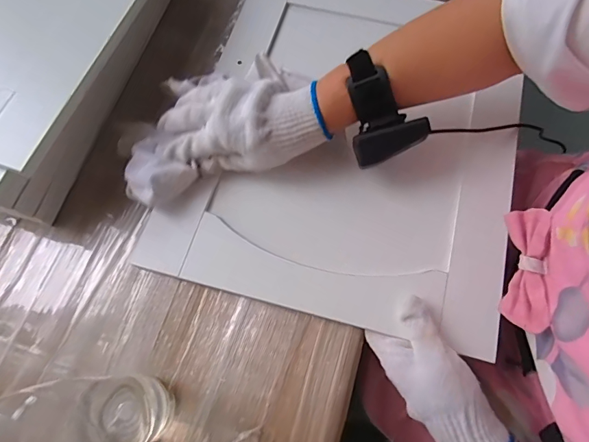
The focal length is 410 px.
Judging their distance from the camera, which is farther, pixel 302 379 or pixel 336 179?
pixel 336 179

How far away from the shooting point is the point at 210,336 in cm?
38.1

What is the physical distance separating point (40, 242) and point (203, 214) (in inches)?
6.50

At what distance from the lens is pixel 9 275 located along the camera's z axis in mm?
416

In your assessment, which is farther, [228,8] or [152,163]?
[228,8]

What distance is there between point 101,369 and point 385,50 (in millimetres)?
365

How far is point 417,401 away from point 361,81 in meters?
0.27

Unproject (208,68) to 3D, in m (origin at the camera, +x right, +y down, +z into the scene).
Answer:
(-0.104, -0.188, 0.495)

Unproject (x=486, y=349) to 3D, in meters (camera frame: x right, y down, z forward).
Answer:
(0.166, 0.110, 0.346)

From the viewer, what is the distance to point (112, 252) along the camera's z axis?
0.41m

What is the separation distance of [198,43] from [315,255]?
30.9cm

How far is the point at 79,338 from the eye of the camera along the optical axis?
0.39 meters

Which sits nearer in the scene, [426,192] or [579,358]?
[579,358]

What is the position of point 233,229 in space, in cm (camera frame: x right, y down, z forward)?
(-5.8, 0.8, 39.7)

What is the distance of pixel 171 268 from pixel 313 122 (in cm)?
18.7

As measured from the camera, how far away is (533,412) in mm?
376

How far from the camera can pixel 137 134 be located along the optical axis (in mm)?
419

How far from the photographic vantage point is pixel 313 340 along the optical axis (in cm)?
37.0

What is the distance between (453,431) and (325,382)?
10.8 centimetres

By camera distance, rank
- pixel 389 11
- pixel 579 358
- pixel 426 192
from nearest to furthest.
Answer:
1. pixel 579 358
2. pixel 426 192
3. pixel 389 11

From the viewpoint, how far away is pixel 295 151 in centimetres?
37.2

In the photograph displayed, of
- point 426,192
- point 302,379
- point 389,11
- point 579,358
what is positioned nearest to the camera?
point 579,358

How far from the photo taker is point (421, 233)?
38.8 cm
